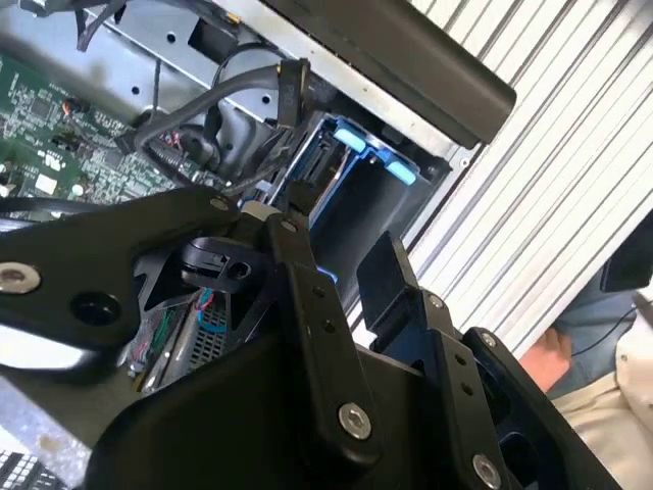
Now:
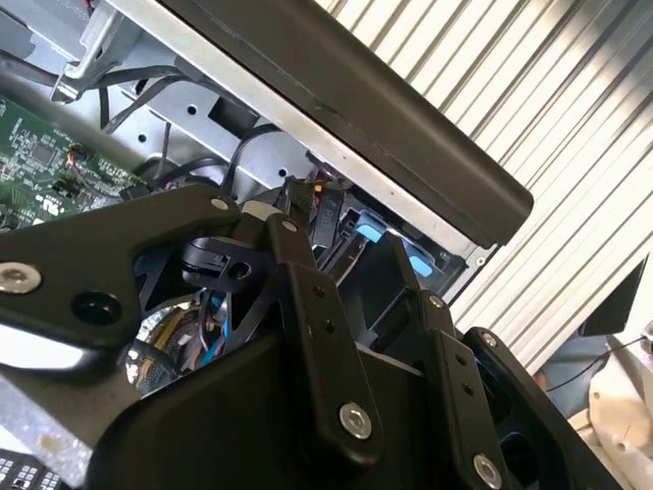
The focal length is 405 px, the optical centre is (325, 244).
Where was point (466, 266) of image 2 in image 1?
[450, 169]
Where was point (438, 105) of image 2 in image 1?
hidden
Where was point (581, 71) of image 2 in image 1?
out of view
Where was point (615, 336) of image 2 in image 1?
[640, 292]
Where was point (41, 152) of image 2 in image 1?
[39, 107]
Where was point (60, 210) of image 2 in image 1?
[62, 165]
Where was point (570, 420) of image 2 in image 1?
[596, 383]
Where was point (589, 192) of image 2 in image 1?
[597, 127]
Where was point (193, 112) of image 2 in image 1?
[172, 40]
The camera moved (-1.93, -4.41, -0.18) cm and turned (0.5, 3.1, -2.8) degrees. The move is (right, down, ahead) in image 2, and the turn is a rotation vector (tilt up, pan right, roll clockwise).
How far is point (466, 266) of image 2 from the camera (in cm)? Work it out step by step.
Same point in image 1: (450, 169)
Lens distortion: small
Without the rotation = (450, 169) rotated by (-0.5, -3.1, 2.8) degrees = (430, 179)
Shift in y = 179 - 266 = -87 px
Pixels from centre = 179 - 244 = -65 px
Depth = (focal length × move down - pixels from centre × move ahead) / shift = (405 × (-4.41) - (-65) × (-0.18)) / (-87) = (-1786.05 - 11.7) / (-87) = -1797.75 / (-87) = 20.7 cm
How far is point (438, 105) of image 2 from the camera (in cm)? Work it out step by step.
Same point in image 1: hidden, so can't triangulate
Estimated depth ≈ 34.4 cm
